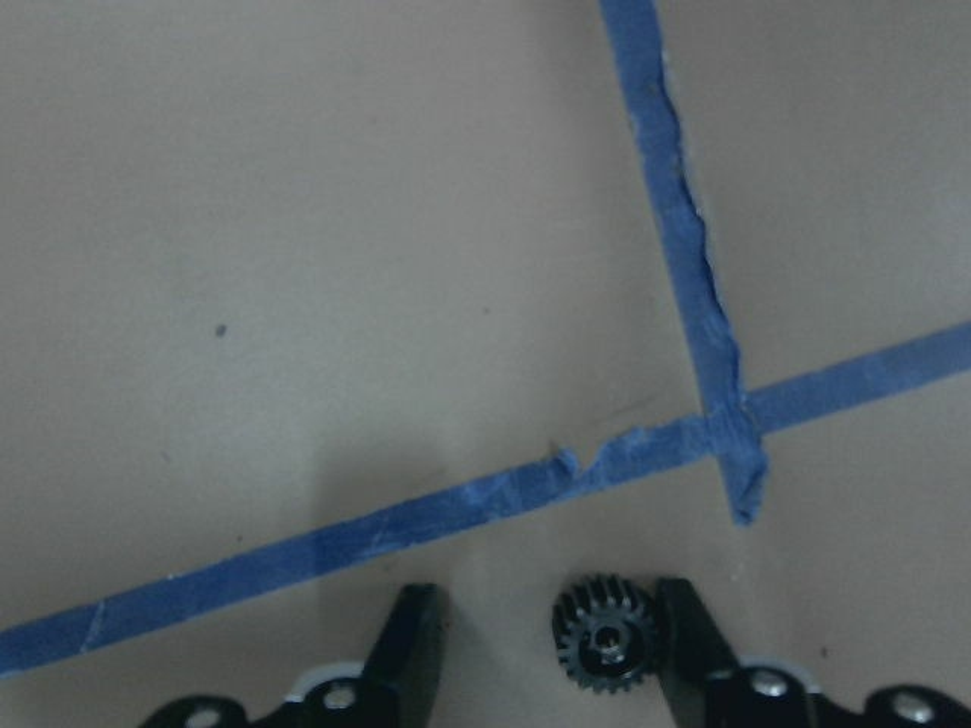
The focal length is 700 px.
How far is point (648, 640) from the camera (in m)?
0.145
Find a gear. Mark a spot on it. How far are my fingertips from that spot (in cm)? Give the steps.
Where the fingertips would meet: at (544, 619), depth: about 16.0 cm
Gear: at (604, 625), depth: about 14.5 cm
Ahead = object depth - fingertip depth = 14.5 - 16.0 = -1.5 cm
Right of the fingertips: about 1.1 cm
Down from the fingertips: about -0.4 cm
Straight-line distance = sqrt(ahead^2 + right^2 + down^2) = sqrt((-1.5)^2 + 1.1^2 + (-0.4)^2) = 1.9 cm
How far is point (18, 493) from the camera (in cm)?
14.3
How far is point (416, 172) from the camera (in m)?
0.135
